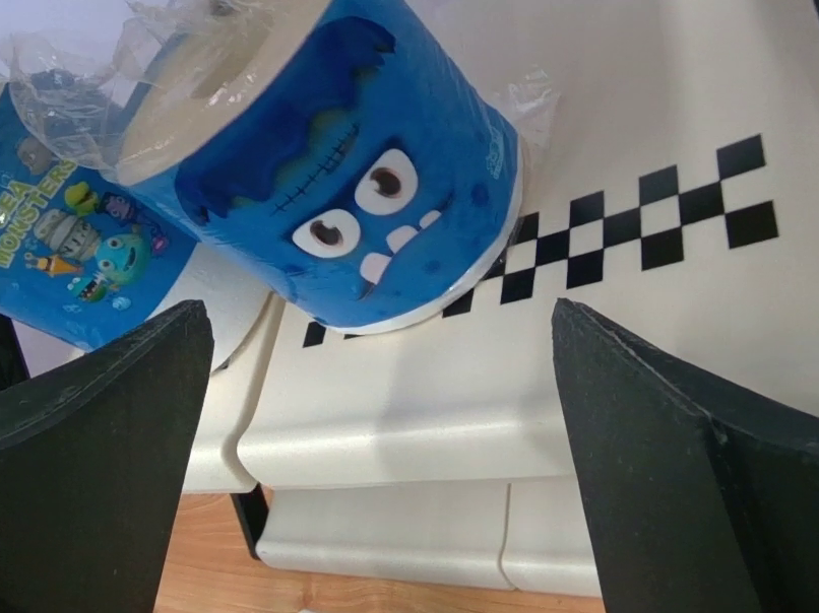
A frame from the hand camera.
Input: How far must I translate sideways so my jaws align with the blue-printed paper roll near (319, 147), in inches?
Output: left 0.7 in
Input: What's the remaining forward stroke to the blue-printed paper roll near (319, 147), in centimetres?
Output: 5.7 cm
